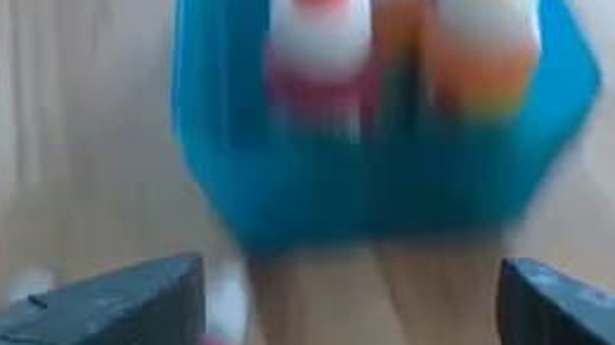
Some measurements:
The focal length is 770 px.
Prompt: Of the two, point [559, 83] and point [526, 341], which is closest to the camera?
Response: Point [526, 341] is closer to the camera.

Prompt: Camera-to-point [452, 168] range? Measure in inches.
Response: Roughly 9.2in.

Prompt: camera-to-point [171, 102] minus camera-to-point [408, 339]? Measure in inches.
Response: My estimate is 2.8in.

Prompt: Quick one: depth of point [493, 242]? Measure in inches.
Response: Depth: 10.6in.

